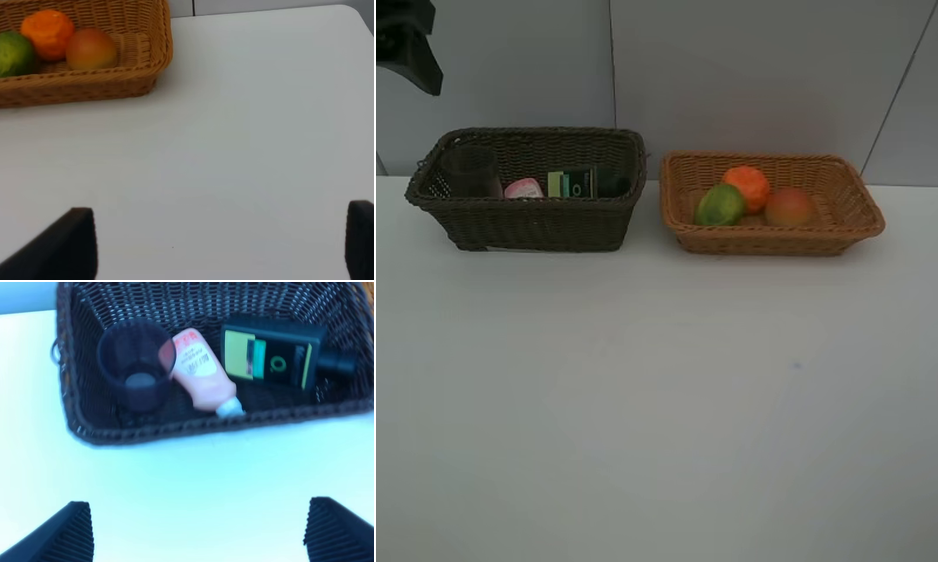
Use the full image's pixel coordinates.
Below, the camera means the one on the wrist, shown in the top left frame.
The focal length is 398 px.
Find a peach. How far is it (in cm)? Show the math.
Position in the image: (91, 49)
Opposite edges: (66, 49), (116, 49)
Span in the image = 116 − 66 = 50 px
Actual span ≈ 6.6 cm
Distance = focal length × actual span ÷ span in the image = 398 × 6.6 ÷ 50 = 52.5 cm
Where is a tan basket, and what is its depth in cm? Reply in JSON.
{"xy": [95, 81], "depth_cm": 48.6}
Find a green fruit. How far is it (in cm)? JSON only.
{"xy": [12, 55], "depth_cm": 51.6}
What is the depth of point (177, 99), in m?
0.55
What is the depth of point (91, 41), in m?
0.53
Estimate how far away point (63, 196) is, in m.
0.45
